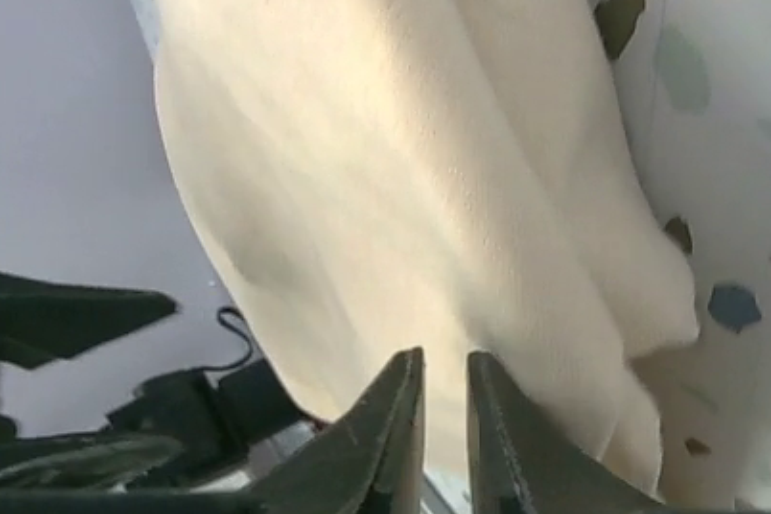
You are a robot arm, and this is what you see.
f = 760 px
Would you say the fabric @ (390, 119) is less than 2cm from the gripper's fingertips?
No
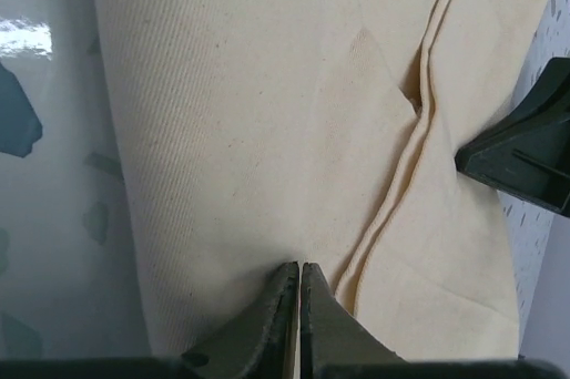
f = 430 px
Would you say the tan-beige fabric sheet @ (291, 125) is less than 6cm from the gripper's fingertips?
Yes
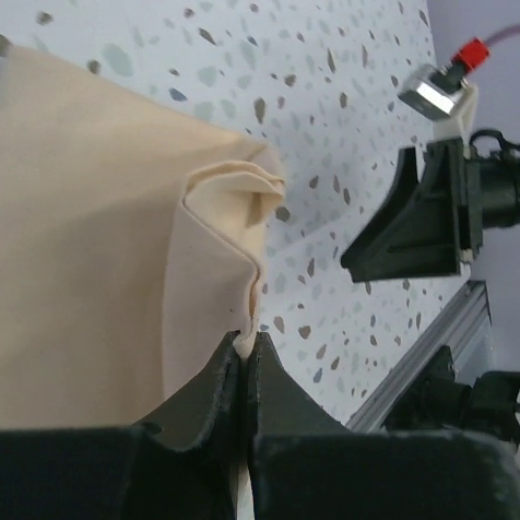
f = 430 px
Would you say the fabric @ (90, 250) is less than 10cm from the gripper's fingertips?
No
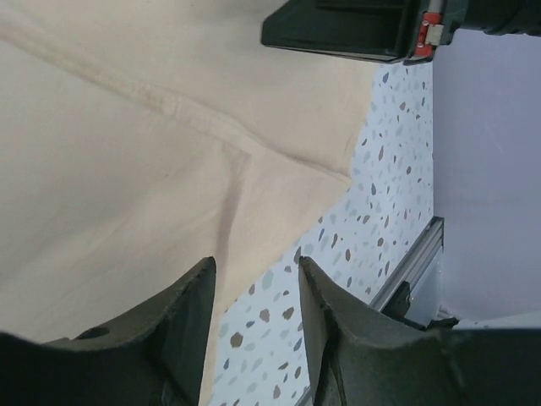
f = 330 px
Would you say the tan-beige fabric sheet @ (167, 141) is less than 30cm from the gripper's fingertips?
Yes
